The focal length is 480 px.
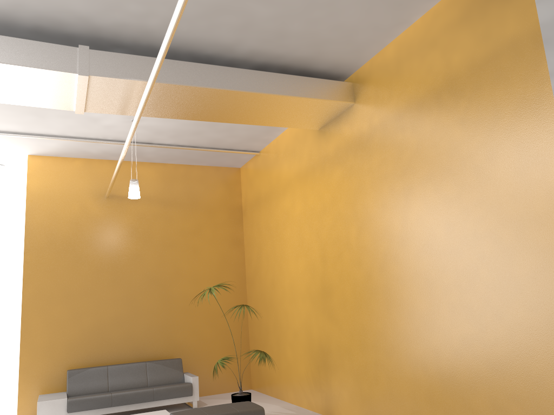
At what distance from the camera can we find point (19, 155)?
859 centimetres

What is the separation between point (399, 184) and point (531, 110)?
68.4 inches

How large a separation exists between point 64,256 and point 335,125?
530 centimetres

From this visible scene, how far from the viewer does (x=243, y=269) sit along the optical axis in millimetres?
9801

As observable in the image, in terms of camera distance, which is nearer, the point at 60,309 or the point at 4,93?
the point at 4,93

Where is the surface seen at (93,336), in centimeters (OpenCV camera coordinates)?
(-321, 226, 841)

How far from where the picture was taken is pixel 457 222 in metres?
4.60

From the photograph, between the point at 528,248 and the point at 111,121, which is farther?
the point at 111,121

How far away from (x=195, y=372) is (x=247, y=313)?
1.50 m

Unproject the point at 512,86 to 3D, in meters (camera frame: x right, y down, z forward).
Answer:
(2.00, -1.03, 4.08)

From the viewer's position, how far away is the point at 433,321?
4874mm

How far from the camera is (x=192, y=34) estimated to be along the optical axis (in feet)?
17.0

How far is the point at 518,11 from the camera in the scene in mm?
4037

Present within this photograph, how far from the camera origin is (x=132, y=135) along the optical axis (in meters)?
5.99

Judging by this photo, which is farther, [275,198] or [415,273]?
[275,198]

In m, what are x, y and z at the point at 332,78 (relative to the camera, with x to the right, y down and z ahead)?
(0.74, -1.73, 6.42)

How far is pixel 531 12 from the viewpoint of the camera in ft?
12.9

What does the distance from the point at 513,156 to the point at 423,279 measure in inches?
62.8

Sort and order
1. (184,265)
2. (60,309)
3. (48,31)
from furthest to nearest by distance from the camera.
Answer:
(184,265) > (60,309) > (48,31)

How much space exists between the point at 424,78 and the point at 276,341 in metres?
5.19

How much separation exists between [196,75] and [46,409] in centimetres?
532

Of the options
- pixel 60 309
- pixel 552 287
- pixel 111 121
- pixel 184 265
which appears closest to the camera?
pixel 552 287

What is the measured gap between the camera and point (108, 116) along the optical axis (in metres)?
7.17
